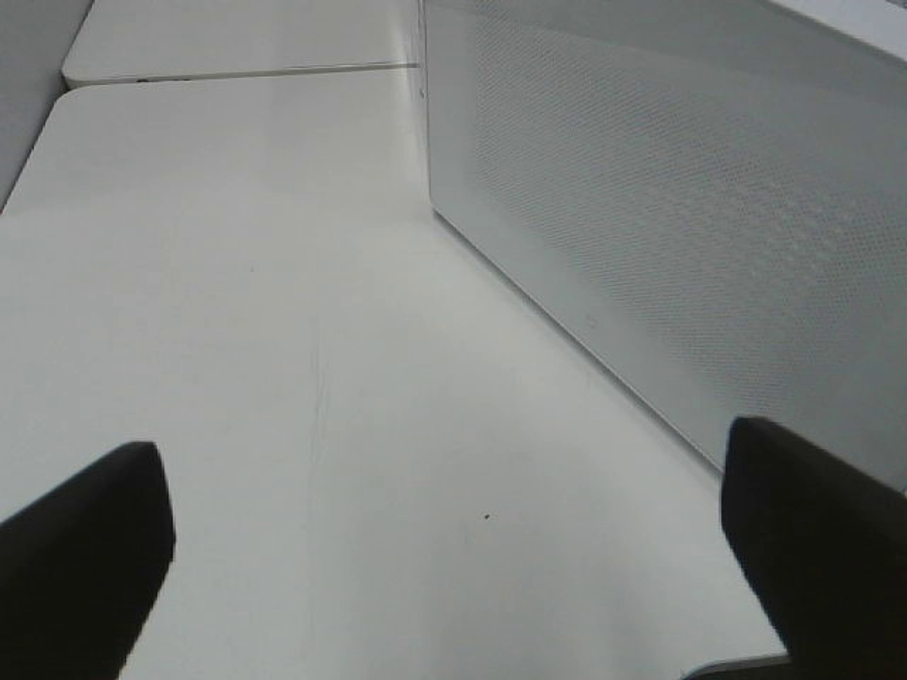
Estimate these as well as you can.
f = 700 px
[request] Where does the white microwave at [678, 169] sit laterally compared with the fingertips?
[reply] 10.6 cm to the right
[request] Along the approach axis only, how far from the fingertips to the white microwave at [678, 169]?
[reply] 21.6 cm
